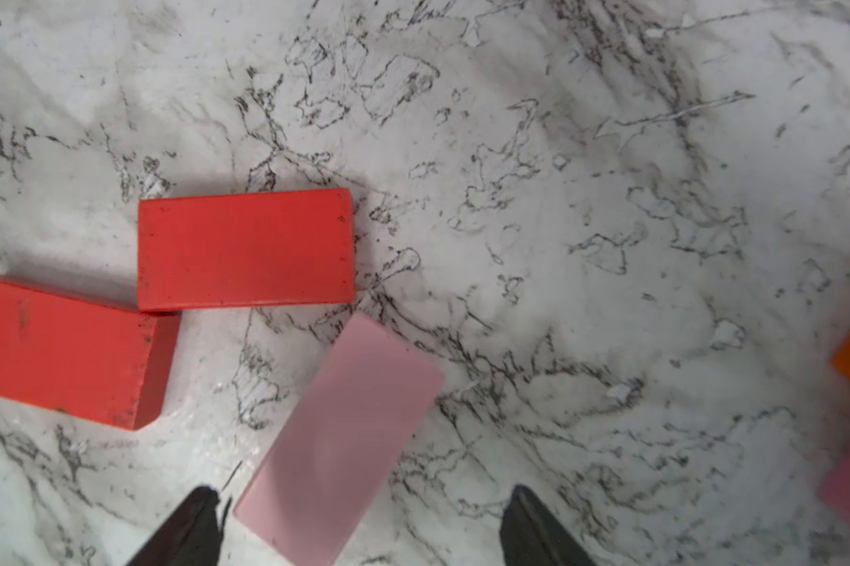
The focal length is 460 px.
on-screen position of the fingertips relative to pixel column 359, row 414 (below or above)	Below
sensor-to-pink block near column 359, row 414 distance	0.120 m
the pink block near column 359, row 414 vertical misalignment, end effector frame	Up: 0.001 m
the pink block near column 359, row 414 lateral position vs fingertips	Left: 0.003 m
